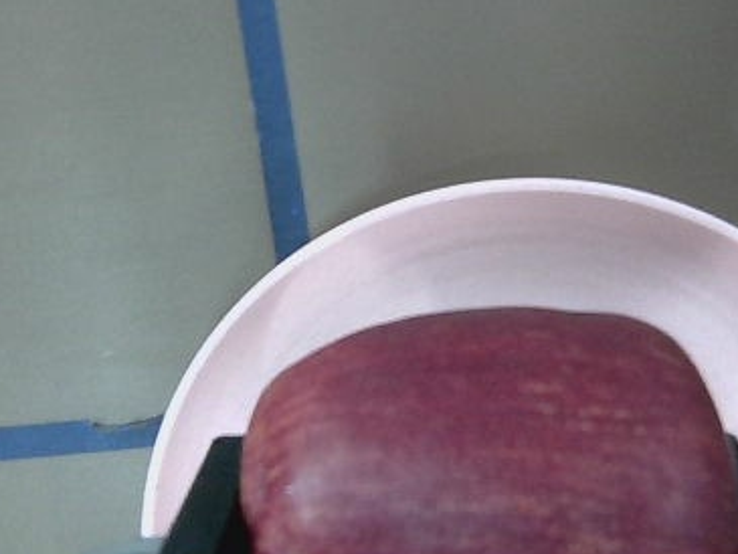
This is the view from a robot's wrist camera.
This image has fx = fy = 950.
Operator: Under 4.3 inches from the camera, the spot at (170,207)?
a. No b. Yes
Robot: a. No
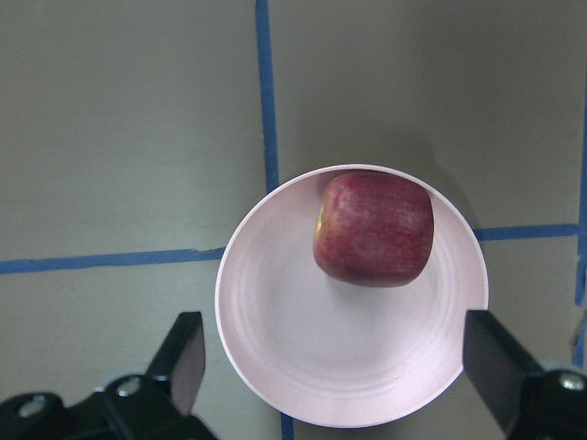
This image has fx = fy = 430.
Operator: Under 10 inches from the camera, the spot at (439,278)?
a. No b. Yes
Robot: a. No
